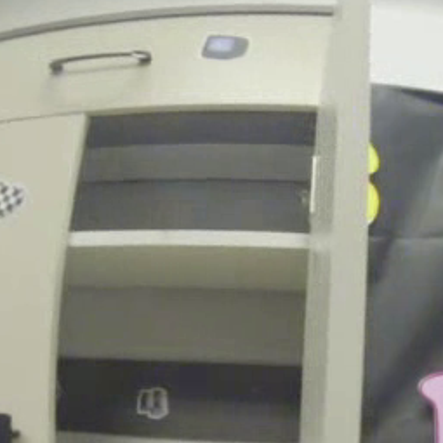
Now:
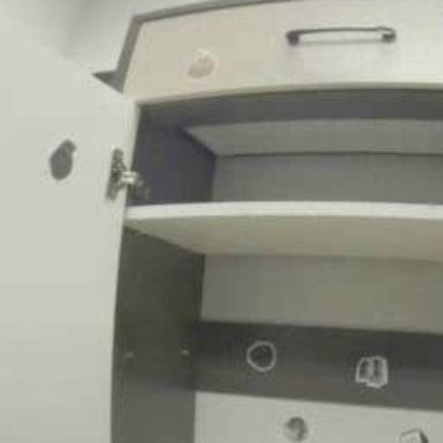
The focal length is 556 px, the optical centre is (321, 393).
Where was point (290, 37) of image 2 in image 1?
[54, 66]
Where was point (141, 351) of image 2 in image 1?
out of view
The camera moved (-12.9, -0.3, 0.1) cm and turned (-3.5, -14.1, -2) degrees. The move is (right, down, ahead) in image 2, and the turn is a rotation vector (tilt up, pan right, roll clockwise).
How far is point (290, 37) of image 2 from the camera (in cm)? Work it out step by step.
Match in image 1: (54, 66)
Lens distortion: too large to triangulate
Estimated depth ≈ 49.5 cm
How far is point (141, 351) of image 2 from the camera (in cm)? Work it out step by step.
Match in image 1: out of view, so can't triangulate
Estimated depth ≈ 69.3 cm
